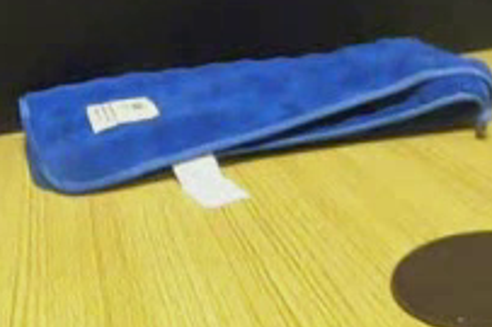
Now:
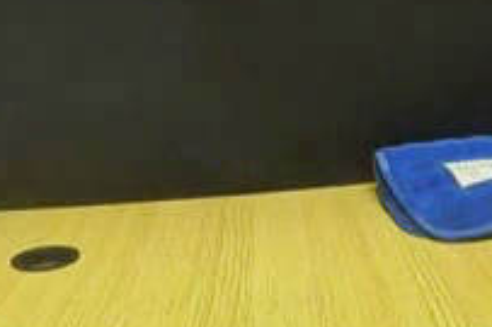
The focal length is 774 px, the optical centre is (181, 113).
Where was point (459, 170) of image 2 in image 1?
[97, 114]
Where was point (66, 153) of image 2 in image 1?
out of view
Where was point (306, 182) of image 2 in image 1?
out of view
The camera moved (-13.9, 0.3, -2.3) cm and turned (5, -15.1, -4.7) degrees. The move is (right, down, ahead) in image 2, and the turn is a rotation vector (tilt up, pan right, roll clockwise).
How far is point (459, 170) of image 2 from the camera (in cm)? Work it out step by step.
In image 1: (97, 114)
Lens distortion: too large to triangulate
Depth ≈ 59.4 cm
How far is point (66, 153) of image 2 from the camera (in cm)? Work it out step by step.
In image 1: out of view, so can't triangulate
Depth ≈ 69.1 cm
